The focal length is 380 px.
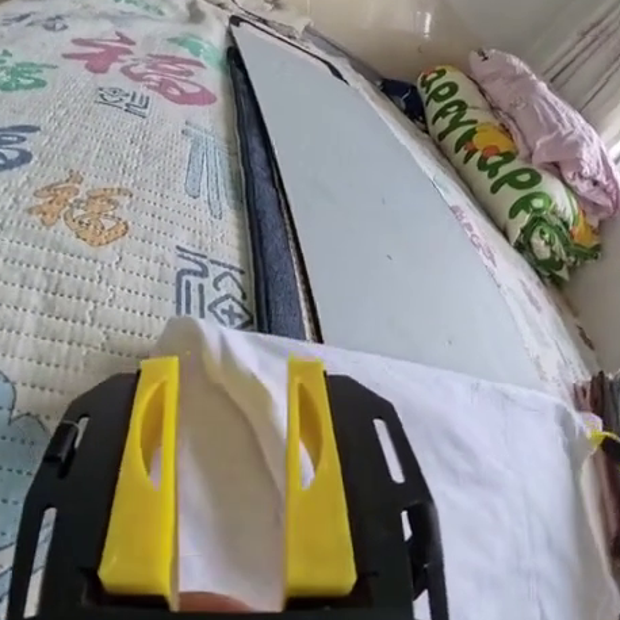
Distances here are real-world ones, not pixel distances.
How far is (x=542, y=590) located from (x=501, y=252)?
5.509 ft

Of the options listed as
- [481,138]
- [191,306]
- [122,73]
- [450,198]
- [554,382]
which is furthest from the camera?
[481,138]

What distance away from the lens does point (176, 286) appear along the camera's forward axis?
425 millimetres

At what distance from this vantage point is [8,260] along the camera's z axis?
12.13 inches

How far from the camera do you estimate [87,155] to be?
467 mm

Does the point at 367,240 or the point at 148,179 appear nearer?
the point at 148,179

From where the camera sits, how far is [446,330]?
743 millimetres

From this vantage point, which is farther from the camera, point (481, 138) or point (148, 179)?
point (481, 138)

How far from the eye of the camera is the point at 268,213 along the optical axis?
2.016 feet

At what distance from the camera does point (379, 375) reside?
1.709 feet

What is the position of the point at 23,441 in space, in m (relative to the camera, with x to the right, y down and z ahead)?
(-0.229, 0.104, 0.237)

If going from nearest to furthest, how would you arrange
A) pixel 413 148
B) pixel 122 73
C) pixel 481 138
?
1. pixel 122 73
2. pixel 413 148
3. pixel 481 138

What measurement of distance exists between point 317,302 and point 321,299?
1.3 centimetres

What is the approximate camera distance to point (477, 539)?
0.458 m

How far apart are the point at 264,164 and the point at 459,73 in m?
3.118

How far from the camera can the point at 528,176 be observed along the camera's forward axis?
2.213m

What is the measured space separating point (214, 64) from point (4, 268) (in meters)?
1.077

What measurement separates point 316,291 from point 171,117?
46.8cm

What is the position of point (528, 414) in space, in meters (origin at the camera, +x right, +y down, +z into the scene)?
(0.506, 0.219, 0.787)

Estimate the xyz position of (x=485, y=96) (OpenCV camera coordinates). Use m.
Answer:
(1.468, -1.715, 2.732)

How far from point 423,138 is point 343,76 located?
750 millimetres

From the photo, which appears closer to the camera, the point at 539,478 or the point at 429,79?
the point at 539,478

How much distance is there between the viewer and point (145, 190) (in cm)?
48.6
